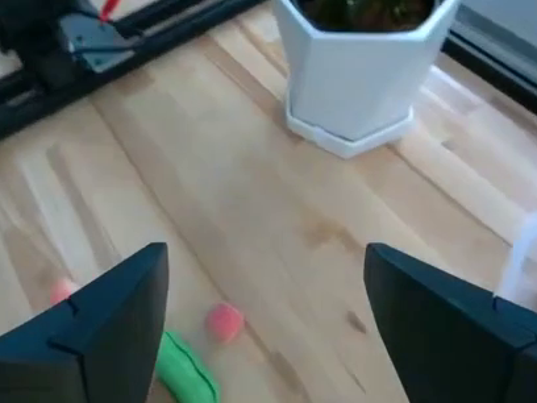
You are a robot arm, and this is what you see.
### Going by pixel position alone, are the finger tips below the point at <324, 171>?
Yes

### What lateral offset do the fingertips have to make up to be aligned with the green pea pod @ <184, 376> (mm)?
48 to the left

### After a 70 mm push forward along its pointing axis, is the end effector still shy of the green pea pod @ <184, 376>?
Yes

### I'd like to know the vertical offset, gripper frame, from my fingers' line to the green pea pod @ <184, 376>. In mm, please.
172 down

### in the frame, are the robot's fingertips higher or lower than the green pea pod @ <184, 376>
Higher

